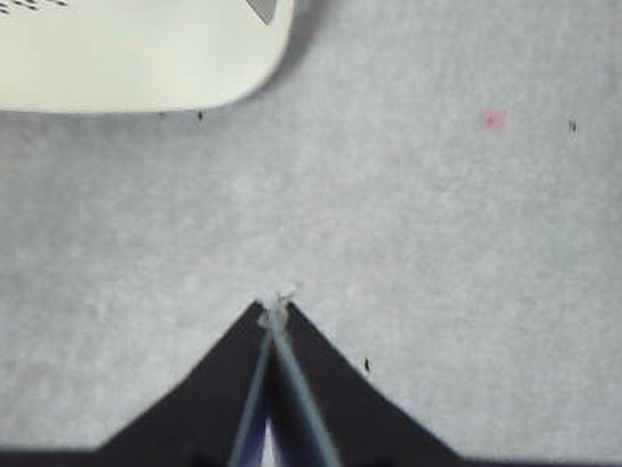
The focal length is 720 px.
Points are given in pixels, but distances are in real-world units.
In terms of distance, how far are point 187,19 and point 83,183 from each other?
15.8 cm

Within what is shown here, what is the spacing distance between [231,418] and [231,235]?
300 mm

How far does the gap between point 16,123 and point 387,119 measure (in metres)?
0.23

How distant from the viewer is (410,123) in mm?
367

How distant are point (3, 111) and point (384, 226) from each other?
0.26m

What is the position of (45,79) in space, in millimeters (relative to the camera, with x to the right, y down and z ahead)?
(-131, -76, 348)

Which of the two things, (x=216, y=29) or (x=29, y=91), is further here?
(x=29, y=91)

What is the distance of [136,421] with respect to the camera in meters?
0.09

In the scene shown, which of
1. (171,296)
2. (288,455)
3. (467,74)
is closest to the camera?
(288,455)

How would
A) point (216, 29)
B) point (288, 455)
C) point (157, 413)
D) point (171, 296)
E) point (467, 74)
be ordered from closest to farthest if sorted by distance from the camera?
point (157, 413) < point (288, 455) < point (216, 29) < point (467, 74) < point (171, 296)

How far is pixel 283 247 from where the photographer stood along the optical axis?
14.82 inches

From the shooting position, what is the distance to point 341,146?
37.6 cm

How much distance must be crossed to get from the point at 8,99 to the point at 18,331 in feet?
0.43

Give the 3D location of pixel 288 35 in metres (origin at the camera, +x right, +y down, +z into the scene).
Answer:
(-0.012, -0.104, 0.373)

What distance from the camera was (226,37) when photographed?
325 mm

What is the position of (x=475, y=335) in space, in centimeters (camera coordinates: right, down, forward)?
(7.6, 4.7, 34.1)

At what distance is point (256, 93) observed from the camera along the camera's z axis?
396mm

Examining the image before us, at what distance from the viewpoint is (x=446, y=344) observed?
0.34 m

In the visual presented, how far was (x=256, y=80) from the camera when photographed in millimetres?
367

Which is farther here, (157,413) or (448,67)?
(448,67)

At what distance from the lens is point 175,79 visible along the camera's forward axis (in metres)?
0.34

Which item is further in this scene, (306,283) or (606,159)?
(306,283)

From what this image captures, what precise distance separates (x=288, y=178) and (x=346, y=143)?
3.6cm
